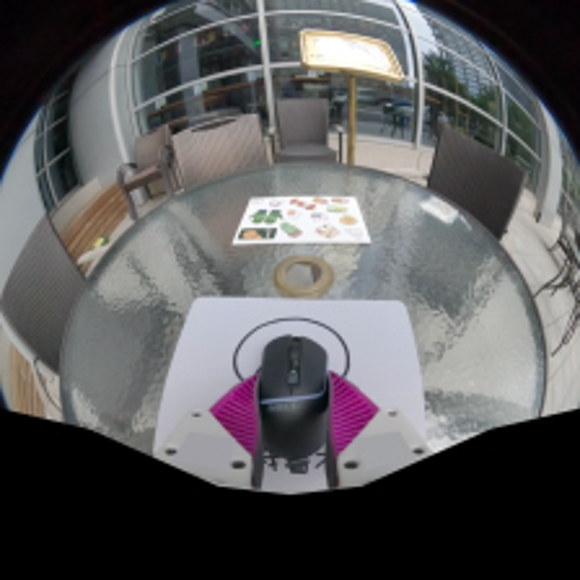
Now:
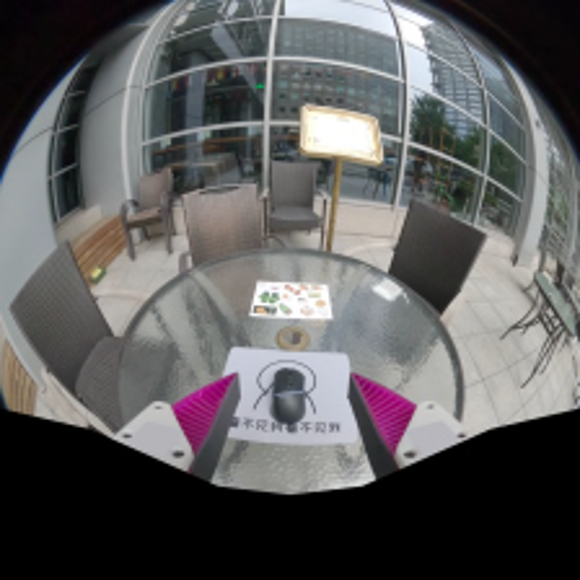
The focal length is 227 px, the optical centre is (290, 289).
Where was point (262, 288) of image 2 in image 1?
[257, 206]
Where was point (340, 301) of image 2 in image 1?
[378, 219]
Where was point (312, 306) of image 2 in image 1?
[334, 225]
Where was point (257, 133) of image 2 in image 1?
[258, 77]
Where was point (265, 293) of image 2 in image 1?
[260, 212]
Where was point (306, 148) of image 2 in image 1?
[310, 63]
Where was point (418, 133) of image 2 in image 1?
[430, 80]
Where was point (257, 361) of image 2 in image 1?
[239, 320]
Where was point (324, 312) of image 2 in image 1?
[356, 231]
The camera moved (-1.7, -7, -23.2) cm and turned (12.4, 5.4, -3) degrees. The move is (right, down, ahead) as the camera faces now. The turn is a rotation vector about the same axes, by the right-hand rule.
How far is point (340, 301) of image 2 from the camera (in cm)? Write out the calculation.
Same point in image 1: (378, 219)
Lens distortion: too large to triangulate
Estimated depth ≈ 64.9 cm
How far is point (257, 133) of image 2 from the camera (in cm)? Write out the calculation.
Same point in image 1: (258, 77)
Lens distortion: too large to triangulate
Estimated depth ≈ 234.7 cm
